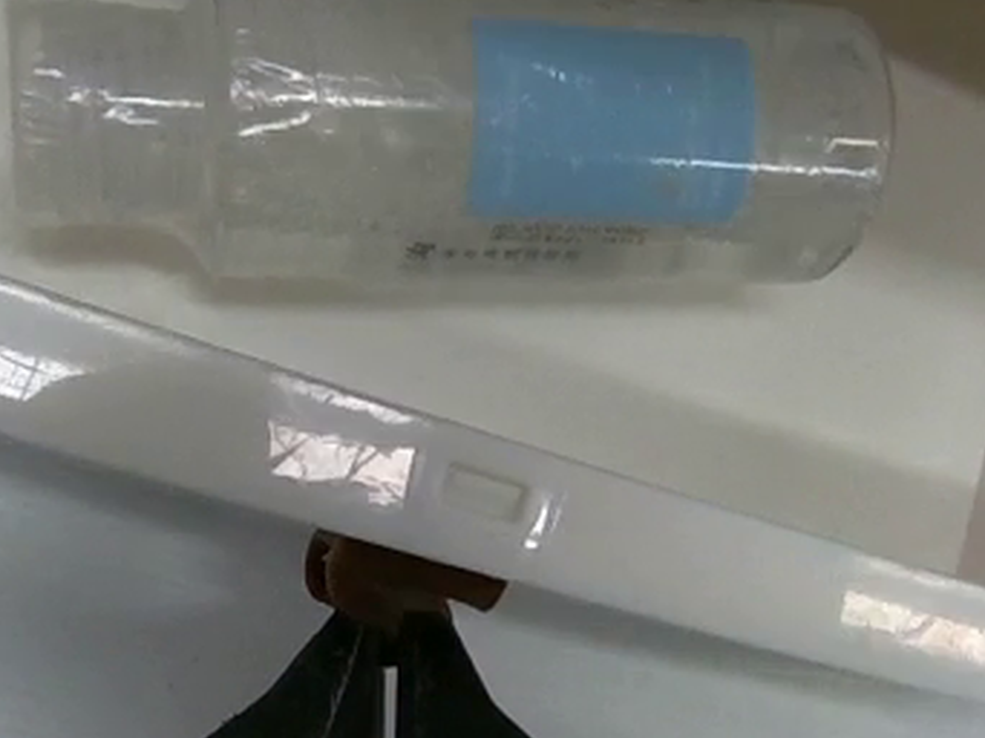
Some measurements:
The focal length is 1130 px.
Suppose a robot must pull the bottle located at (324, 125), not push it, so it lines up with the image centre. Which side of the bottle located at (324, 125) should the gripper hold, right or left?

right

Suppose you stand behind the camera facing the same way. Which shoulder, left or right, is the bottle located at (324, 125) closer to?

left

